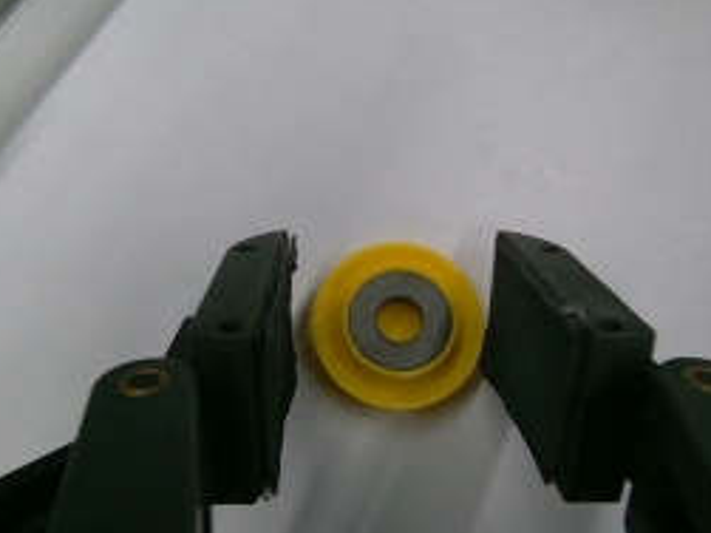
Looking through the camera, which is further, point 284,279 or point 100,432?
point 284,279

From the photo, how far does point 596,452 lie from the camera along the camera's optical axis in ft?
0.25

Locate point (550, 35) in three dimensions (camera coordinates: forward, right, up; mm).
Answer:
(138, 43, 51)

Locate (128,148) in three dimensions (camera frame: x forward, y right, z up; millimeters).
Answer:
(125, -46, 24)

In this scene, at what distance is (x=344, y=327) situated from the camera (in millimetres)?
103

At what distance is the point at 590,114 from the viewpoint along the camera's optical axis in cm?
13.0

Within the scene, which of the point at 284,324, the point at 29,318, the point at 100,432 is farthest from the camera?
the point at 29,318

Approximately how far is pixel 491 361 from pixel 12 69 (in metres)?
0.12

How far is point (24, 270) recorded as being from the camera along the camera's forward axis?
11.5 cm

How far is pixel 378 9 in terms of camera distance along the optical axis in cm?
14.0

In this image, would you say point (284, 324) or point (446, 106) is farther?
point (446, 106)

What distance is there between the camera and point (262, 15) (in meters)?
0.14

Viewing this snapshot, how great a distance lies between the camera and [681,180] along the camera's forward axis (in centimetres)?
12.5

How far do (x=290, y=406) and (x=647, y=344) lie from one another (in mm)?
57

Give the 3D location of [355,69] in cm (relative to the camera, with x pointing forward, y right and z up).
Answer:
(13.3, 0.0, 4.2)

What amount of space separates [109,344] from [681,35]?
5.41 inches

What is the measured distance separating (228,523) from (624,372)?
6.6 cm

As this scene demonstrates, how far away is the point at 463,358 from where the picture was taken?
10.2 cm

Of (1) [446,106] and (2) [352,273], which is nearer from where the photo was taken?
(2) [352,273]

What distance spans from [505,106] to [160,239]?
0.08 m

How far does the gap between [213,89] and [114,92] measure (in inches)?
0.82

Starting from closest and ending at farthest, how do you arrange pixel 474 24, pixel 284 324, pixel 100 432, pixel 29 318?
pixel 100 432 → pixel 284 324 → pixel 29 318 → pixel 474 24

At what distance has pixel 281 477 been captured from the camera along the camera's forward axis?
0.10 metres
